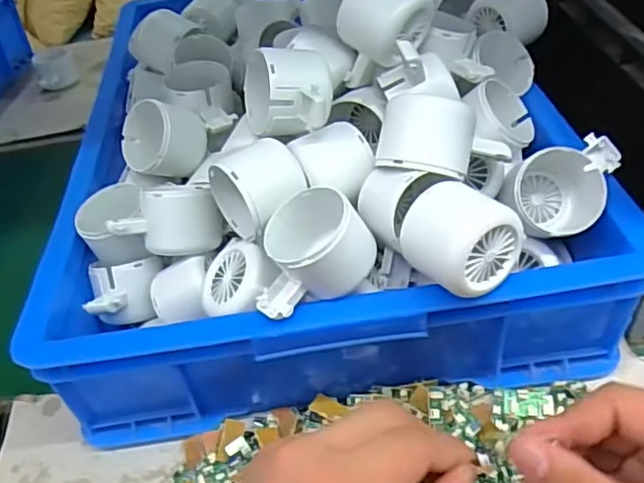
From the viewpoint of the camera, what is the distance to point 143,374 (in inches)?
15.93

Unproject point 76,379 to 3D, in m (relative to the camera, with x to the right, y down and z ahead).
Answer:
(-0.166, 0.093, 0.401)

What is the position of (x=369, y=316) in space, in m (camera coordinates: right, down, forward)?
(0.029, 0.046, 0.375)

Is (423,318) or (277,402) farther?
(277,402)

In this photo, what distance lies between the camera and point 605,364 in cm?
45.3

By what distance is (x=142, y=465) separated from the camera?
0.435 metres

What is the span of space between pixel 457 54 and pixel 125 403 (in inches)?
14.16

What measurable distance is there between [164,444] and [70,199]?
8.28 inches

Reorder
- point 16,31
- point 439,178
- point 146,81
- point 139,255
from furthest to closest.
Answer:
1. point 16,31
2. point 146,81
3. point 139,255
4. point 439,178

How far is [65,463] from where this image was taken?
44.1 centimetres

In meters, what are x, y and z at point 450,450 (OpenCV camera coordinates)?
(0.058, 0.095, 0.279)

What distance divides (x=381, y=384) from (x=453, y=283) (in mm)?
145

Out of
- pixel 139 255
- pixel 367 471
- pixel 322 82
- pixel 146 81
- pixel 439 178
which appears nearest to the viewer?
pixel 367 471

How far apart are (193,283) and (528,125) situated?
0.286 m

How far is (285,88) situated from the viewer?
0.392 metres

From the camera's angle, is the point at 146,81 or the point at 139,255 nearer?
the point at 139,255

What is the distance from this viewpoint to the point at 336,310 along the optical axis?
14.84 inches

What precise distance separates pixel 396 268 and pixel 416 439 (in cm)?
15.5

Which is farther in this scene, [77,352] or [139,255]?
[139,255]

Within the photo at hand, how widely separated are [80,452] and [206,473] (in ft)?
0.370

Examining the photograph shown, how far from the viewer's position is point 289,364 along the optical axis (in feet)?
1.531

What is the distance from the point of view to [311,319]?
371mm

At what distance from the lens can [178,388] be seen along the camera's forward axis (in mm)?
411
